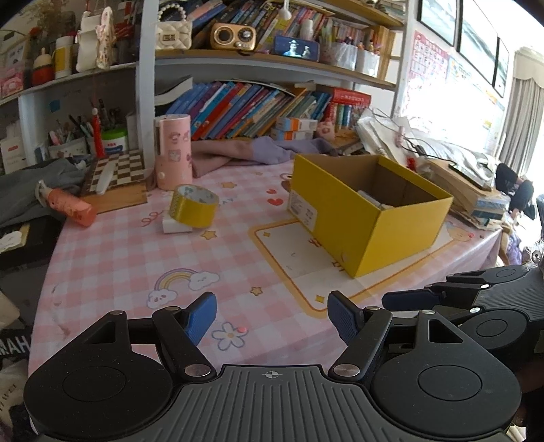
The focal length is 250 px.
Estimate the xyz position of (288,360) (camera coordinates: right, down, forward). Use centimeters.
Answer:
(1.8, 15.2, 28.0)

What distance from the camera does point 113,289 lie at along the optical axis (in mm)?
291

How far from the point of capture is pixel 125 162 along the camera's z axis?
0.55 metres

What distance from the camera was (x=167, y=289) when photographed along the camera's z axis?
31.0cm

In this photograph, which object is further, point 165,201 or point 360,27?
point 360,27

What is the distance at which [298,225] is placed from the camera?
467 mm

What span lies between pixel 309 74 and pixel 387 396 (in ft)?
3.70

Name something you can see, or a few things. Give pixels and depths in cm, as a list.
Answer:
- orange-pink bottle (70, 206): 36.1 cm
- pink cylinder (173, 156): 49.4 cm
- pink checked tablecloth (136, 258): 34.7 cm
- checkerboard (118, 170): 50.3 cm
- yellow cardboard box (371, 218): 31.0 cm
- small white block (177, 226): 40.1 cm

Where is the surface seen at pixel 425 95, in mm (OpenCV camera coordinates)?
(1048, -956, 1319)

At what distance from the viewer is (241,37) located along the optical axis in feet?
1.83

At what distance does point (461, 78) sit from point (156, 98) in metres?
2.21

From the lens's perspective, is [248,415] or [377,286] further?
[377,286]

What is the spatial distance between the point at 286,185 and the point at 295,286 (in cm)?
33.3

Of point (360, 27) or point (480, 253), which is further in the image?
point (360, 27)

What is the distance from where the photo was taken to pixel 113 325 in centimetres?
7.8

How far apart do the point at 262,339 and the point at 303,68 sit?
0.82m

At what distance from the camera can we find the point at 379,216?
0.30 metres

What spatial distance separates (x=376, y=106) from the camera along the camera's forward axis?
1042 mm
